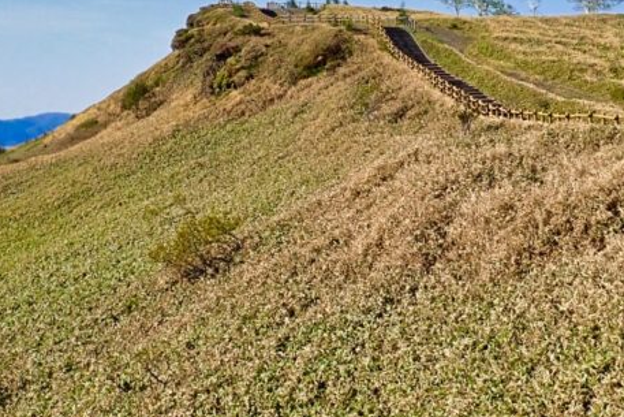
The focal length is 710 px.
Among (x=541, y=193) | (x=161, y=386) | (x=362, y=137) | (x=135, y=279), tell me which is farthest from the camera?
(x=362, y=137)

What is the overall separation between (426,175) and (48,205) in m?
32.1

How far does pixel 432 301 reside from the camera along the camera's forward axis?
901 inches

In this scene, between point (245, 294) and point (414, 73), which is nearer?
point (245, 294)

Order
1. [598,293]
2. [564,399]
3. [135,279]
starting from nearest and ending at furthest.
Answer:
[564,399] < [598,293] < [135,279]

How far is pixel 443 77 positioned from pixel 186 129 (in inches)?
875

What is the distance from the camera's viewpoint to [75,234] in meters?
44.8

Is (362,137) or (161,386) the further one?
(362,137)

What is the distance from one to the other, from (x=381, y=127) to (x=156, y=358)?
2642 centimetres

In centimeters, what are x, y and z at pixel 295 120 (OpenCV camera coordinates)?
(-139, -670, 5506)

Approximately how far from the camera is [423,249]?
26.6 m

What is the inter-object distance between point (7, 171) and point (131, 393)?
52.6 m

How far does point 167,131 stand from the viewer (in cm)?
6275

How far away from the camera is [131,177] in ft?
179

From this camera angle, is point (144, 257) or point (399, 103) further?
point (399, 103)

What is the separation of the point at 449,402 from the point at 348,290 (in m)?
8.93

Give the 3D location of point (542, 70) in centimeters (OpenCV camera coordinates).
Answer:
(2086, -1256, 6741)

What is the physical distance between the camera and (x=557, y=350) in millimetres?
17503

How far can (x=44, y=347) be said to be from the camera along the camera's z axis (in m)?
28.9

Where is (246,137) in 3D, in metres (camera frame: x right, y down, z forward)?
(-5.19, -5.49, 55.12)

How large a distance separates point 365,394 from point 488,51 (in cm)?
6623

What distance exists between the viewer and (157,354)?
82.8ft

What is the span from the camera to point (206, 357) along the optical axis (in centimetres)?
2394
